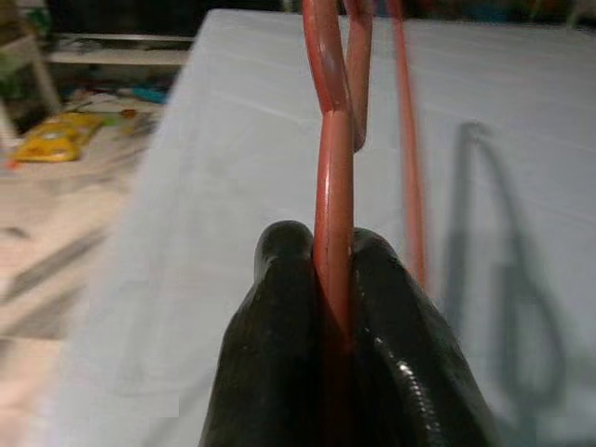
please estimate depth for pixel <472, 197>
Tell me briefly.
Pixel <472, 197> lies at roughly 25.8 centimeters from the camera.
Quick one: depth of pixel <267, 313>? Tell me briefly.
The camera is separated from pixel <267, 313> by 6.2 centimeters.
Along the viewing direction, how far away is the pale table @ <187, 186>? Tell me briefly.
The pale table @ <187, 186> sits 25.1 centimeters from the camera.
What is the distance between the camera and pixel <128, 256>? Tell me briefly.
Pixel <128, 256> sits 19.6 centimeters from the camera.
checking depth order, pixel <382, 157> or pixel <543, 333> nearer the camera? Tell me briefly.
Of pixel <382, 157> and pixel <543, 333>, the one in front from the camera's view is pixel <543, 333>.
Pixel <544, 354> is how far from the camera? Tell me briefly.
Measured from the camera, pixel <544, 354> is 16.3 centimeters away.
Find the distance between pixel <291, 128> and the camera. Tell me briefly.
In camera coordinates, pixel <291, 128> has a depth of 33.1 centimeters.
